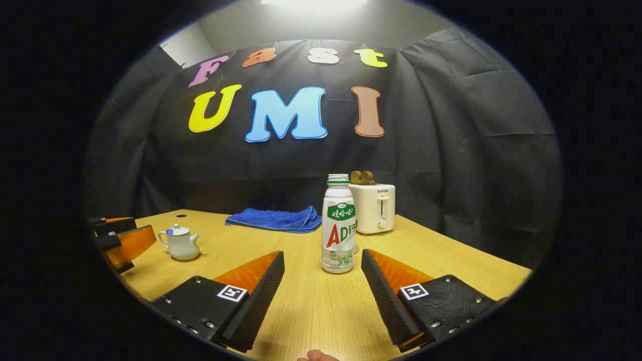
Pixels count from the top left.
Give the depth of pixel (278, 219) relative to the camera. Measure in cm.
50.6 cm
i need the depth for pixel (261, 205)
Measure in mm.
645 mm
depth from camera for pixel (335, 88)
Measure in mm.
613 mm
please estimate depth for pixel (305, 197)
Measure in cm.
64.6 cm
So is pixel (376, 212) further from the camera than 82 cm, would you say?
No
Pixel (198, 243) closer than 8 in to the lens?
No
